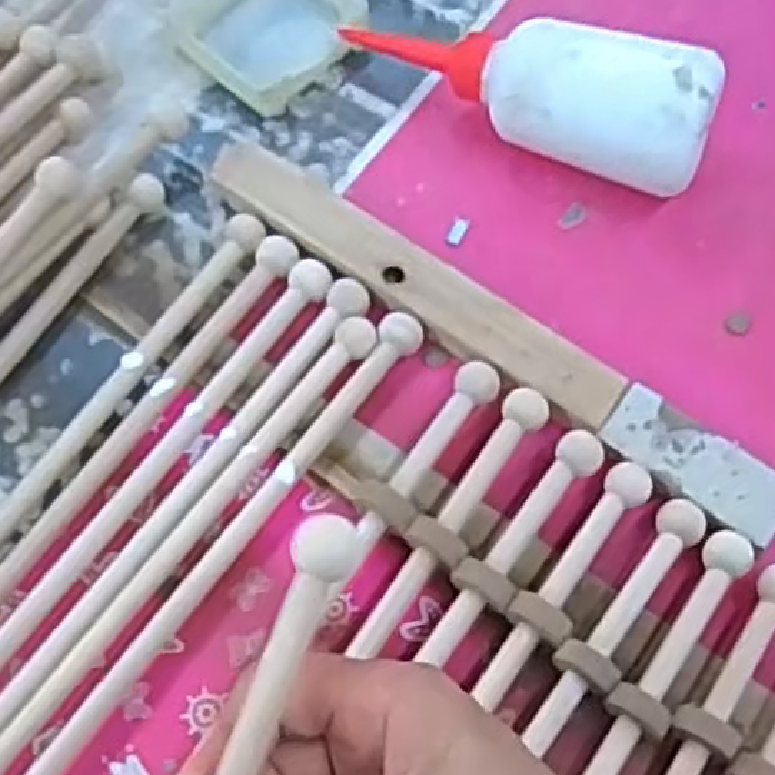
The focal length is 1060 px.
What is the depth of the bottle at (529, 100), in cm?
48.7
